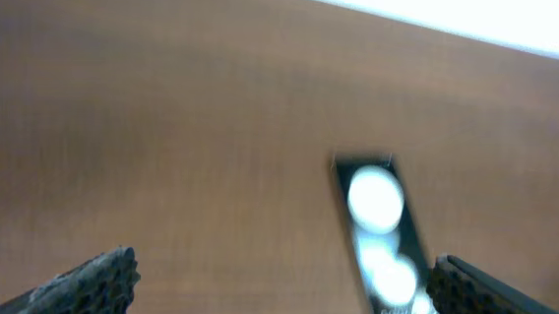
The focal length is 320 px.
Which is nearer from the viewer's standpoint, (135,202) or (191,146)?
(135,202)

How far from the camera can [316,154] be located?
0.322 m

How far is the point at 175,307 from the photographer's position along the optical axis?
0.233 m

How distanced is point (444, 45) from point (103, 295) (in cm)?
51.3

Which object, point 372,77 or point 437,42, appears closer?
point 372,77

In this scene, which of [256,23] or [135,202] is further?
[256,23]

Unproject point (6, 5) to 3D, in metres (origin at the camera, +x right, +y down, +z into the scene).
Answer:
(-0.282, -0.157, 0.337)

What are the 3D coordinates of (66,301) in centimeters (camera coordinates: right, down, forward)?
(-4.5, 3.0, 6.8)

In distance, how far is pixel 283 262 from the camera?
0.864 feet

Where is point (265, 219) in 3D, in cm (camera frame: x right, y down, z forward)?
(-1.2, 5.4, 27.9)

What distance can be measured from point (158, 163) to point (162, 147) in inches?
0.68

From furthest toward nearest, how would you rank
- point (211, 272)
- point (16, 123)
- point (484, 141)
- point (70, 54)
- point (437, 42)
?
point (437, 42) > point (484, 141) > point (70, 54) > point (16, 123) > point (211, 272)

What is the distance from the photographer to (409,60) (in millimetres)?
425

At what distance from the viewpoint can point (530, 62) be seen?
48.4 cm

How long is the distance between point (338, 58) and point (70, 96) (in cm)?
29.3

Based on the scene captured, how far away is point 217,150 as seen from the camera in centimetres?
30.3

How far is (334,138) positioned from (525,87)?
13.11 inches

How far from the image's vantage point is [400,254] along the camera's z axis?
28.4 centimetres

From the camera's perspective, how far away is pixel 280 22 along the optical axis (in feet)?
1.346

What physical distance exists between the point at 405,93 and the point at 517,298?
0.362 meters

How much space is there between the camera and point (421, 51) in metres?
0.439

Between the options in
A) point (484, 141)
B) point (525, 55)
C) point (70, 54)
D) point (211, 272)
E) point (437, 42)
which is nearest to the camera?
point (211, 272)

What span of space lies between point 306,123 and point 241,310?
0.189 metres
